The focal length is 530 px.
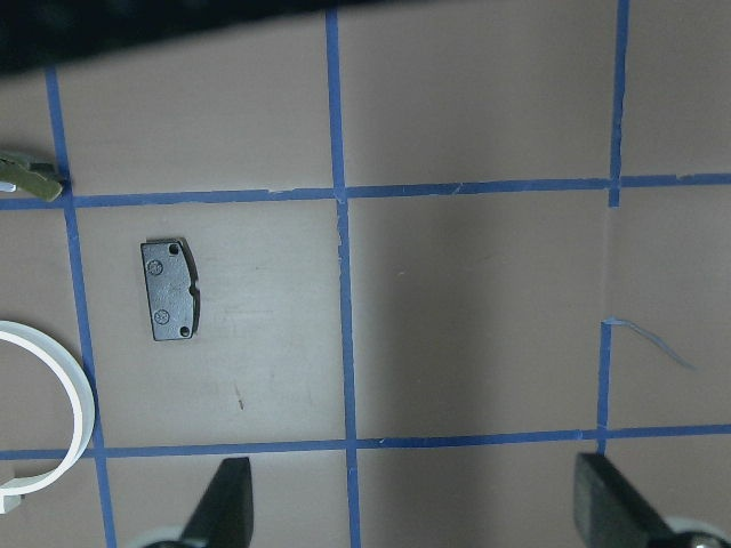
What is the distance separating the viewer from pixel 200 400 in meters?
0.50

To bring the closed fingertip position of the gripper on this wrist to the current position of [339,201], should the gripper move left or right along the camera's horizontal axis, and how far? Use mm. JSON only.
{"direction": "left", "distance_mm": 38}

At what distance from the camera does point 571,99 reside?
45.7 centimetres

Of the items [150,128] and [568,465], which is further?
[568,465]

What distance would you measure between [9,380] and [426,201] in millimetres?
422

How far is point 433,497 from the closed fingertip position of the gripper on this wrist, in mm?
398

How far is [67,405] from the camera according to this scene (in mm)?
500

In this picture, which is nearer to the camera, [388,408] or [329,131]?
[329,131]

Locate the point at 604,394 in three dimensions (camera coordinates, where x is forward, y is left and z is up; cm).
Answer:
(50.4, -22.5, -11.3)

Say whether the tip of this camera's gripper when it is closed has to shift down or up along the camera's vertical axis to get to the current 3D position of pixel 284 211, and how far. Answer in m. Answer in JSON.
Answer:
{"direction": "up", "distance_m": 0.115}

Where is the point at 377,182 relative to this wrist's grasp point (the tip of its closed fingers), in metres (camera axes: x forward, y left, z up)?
(0.307, 0.005, 0.141)

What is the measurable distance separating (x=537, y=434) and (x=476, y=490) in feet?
0.27

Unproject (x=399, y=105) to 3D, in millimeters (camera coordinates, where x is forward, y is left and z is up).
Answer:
(457, -26, 147)

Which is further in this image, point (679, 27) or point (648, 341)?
point (648, 341)

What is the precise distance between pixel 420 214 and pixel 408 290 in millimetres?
70

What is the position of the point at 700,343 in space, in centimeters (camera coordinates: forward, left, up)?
(49.7, -31.2, -6.3)

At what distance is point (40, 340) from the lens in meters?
0.47

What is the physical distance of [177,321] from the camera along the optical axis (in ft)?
1.56

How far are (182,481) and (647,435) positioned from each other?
1.489 ft

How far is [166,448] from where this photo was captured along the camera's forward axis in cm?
50.9

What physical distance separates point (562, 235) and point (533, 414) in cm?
17.3

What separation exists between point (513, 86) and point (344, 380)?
0.996 feet

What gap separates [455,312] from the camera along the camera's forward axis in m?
0.49

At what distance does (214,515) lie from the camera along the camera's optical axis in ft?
0.38

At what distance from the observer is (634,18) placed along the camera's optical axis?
1.462 ft
